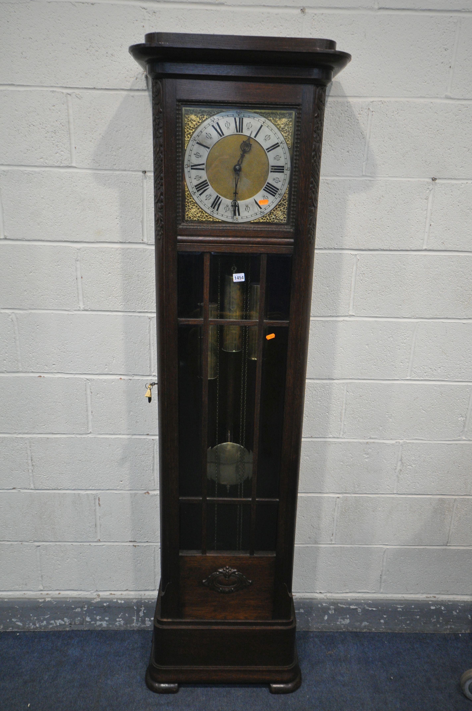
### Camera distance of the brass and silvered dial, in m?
About 2.04 m from the camera.

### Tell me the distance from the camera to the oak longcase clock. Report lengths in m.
Somewhere near 2.22 m.

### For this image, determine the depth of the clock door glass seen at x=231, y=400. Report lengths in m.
2.29 m.

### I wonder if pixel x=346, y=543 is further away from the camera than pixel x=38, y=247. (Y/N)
Y

